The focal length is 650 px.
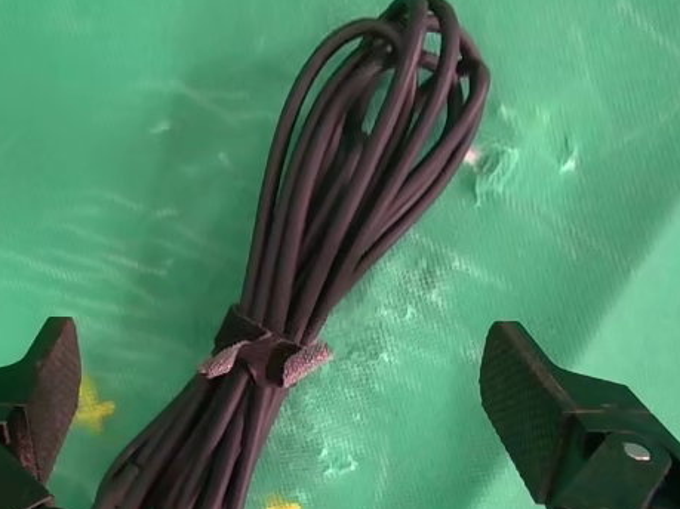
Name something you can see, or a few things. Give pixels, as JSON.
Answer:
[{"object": "looped black data cable", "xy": [329, 265]}]

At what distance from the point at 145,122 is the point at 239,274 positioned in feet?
0.156

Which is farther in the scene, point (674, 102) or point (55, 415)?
point (674, 102)

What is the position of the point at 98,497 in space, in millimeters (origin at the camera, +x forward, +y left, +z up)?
(164, 66, -66)

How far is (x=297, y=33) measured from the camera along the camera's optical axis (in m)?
0.171

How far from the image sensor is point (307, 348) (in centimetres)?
16.8

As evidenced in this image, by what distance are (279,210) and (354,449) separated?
74 millimetres

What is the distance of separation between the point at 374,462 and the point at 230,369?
0.181 feet

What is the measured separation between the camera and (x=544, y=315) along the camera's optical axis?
0.190 meters

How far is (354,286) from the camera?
0.180m

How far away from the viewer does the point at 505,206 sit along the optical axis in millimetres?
184

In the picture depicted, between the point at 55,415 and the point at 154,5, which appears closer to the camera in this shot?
the point at 55,415

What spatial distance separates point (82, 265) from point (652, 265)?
0.518 feet

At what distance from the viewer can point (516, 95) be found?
0.181 meters

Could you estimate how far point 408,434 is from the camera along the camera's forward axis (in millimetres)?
188

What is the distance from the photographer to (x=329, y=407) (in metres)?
0.183

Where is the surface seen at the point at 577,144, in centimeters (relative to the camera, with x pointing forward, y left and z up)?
(18.5, -6.2, 2.9)
